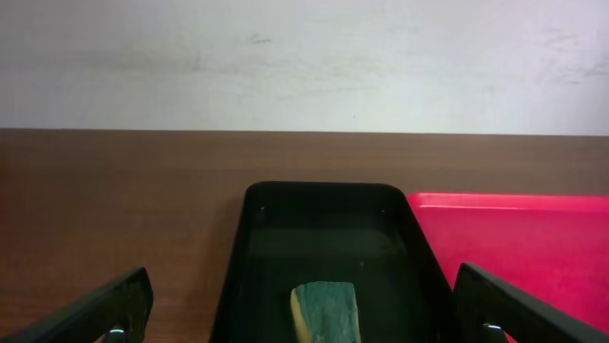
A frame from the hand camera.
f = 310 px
How far away from the fingertips is the tray near (324, 232) (millimeters)?
=> About 271 millimeters
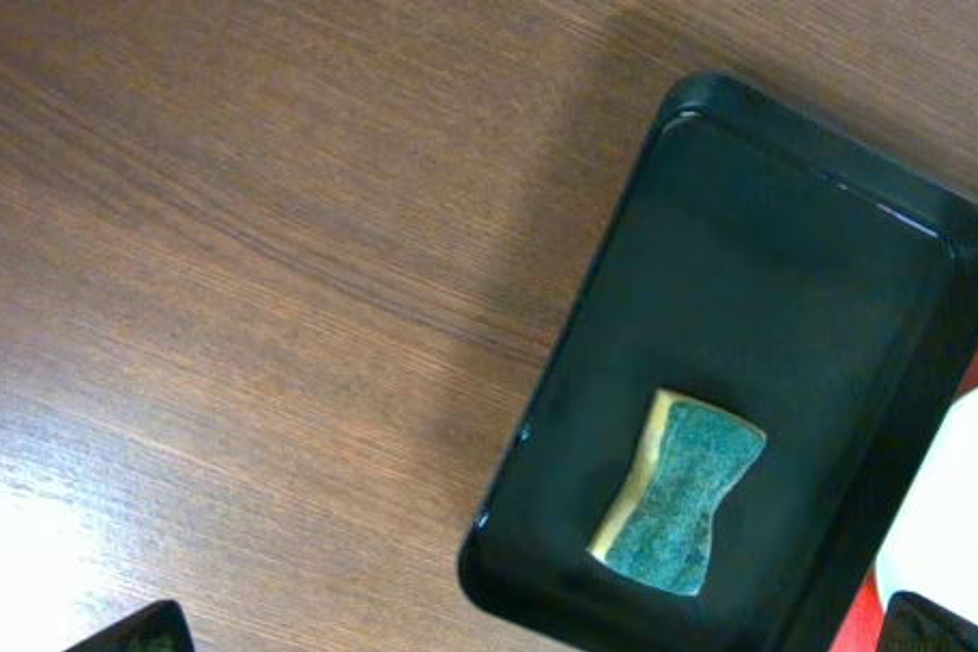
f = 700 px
How far away from the fingertips is the sponge (millimeters)?
=> About 257 millimeters
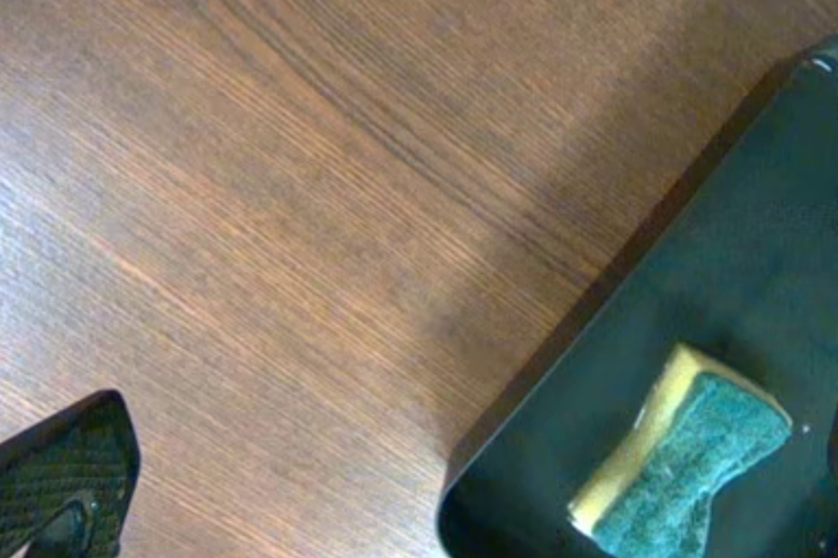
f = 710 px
How far away from the fingertips is the sponge (millimeters)?
=> About 236 millimeters
